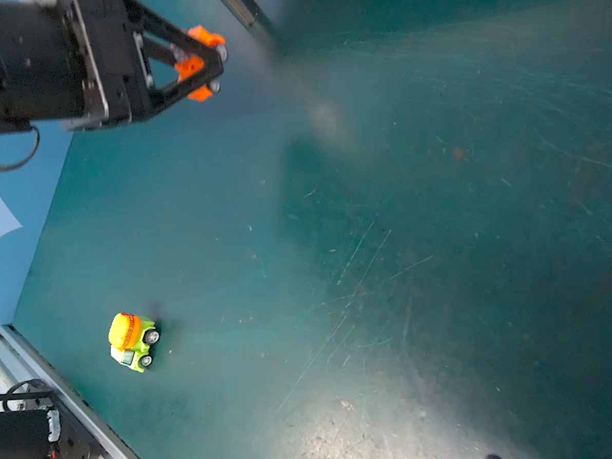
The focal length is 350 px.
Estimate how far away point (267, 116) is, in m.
0.326
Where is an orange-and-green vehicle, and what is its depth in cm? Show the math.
Location: (133, 335)
Endpoints: (124, 365), (140, 317)
Span in the image = √((140 − 124)² + (365 − 317)²) = 51 px
Real span ≈ 4.5 cm
Distance from the camera = focal length × real span ÷ span in the image = 350 × 4.5 ÷ 51 = 30.9 cm
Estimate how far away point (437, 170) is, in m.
0.221
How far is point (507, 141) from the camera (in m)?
0.201
